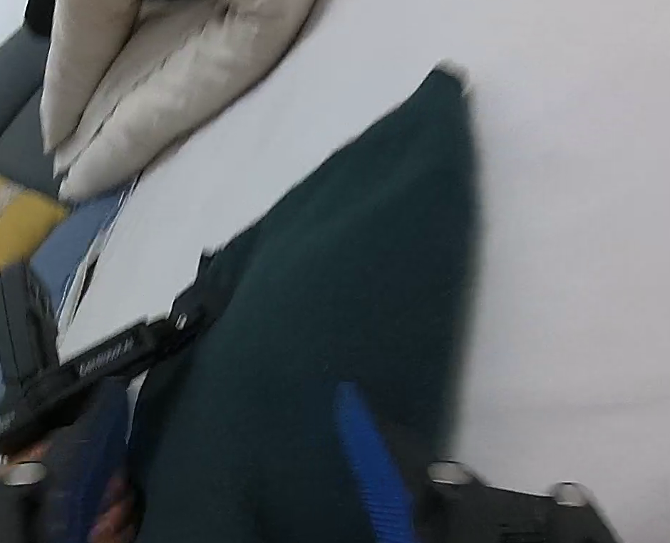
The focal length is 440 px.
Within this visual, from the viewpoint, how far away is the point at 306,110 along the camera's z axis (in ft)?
1.129

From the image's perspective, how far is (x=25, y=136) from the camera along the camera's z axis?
1231mm

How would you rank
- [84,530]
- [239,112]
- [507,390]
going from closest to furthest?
[84,530]
[507,390]
[239,112]

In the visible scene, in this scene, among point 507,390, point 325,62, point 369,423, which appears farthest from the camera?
point 325,62

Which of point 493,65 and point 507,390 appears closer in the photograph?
point 507,390

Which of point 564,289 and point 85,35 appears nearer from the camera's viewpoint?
point 564,289

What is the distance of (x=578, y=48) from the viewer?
164 millimetres

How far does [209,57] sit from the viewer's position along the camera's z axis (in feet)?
1.689

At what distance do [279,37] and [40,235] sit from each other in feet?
3.158

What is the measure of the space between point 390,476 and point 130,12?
0.738m

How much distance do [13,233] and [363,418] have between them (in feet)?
4.202

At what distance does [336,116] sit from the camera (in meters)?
0.301

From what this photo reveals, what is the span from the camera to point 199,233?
1.274 feet

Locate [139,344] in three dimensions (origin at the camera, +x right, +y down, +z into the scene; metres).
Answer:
(-0.101, 0.038, 0.212)

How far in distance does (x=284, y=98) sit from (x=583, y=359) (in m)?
0.364

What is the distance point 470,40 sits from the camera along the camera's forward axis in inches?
8.98

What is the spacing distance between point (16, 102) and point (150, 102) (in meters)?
1.133

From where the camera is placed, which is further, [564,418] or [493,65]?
[493,65]

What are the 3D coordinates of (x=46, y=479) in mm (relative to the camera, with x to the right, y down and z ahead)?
(-51, 39, 62)

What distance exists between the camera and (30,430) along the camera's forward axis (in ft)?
0.588

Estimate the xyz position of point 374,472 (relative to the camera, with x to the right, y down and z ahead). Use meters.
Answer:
(0.010, 0.043, 0.089)

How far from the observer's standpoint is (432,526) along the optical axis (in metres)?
0.069

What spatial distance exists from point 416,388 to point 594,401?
61mm
